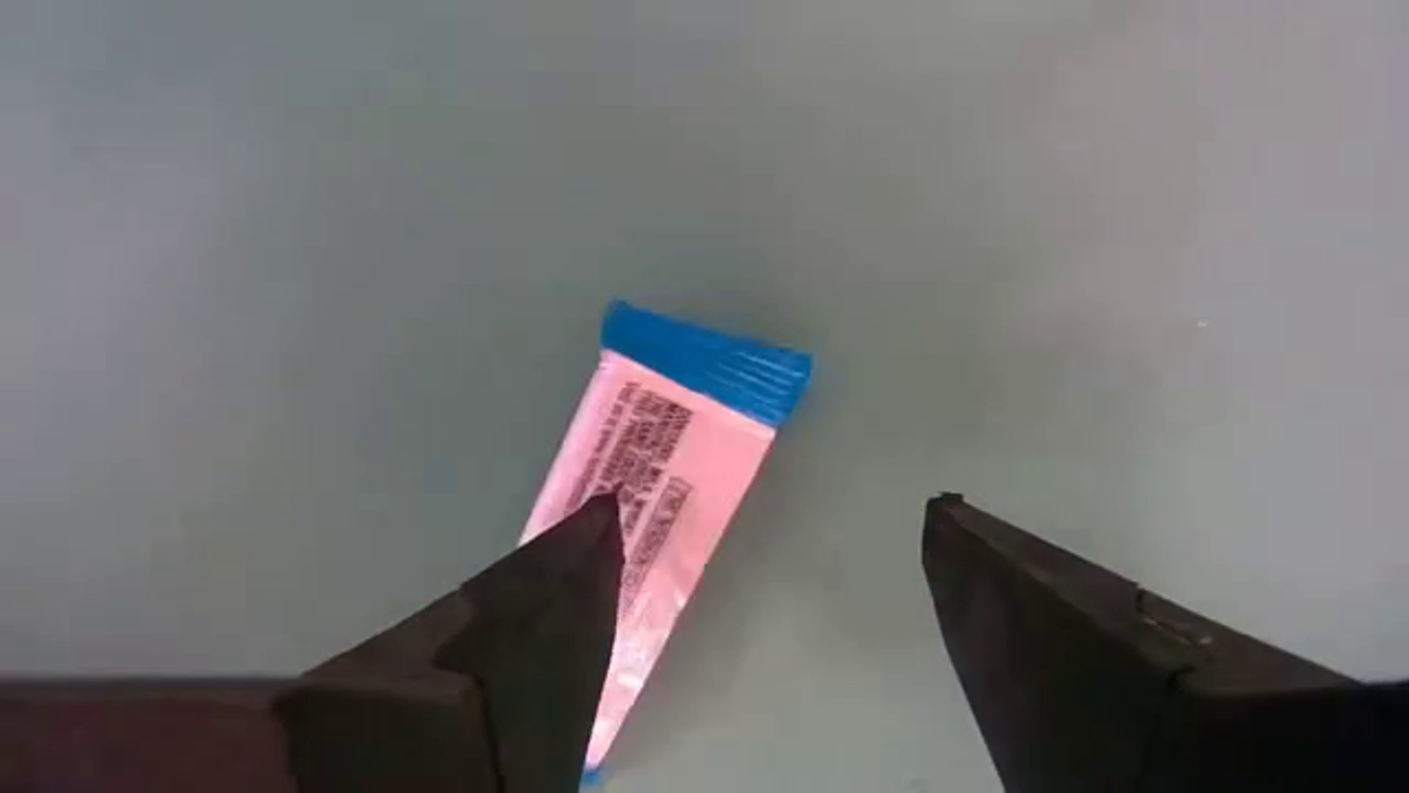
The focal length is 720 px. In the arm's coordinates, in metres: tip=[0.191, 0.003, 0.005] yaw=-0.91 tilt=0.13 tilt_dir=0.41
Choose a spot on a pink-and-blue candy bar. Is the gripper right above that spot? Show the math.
Pink-and-blue candy bar: pixel (661, 518)
Going straight down, the gripper lands at: (766, 494)
Gap right in the picture ~ -0.018 m
Gap up in the picture ~ 0.004 m
Picture right, in the arm's axes = (cos(yaw), sin(yaw)) = (cos(-0.91), sin(-0.91)) = (0.614, -0.790)
Picture up, in the arm's axes = (-sin(yaw), cos(yaw)) = (0.790, 0.614)
Move = gap right * picture right + gap up * picture up = -0.018 * (0.614, -0.790) + 0.004 * (0.790, 0.614) = (-0.008, 0.017) m
Target = tip + move = (0.191, 0.003) + (-0.008, 0.017) = (0.183, 0.020) m
Distance to move = sqrt((-0.008)**2 + 0.017**2) = 0.019 m
Lined up (within 0.02 m)? 0.019 < 0.02, so yes
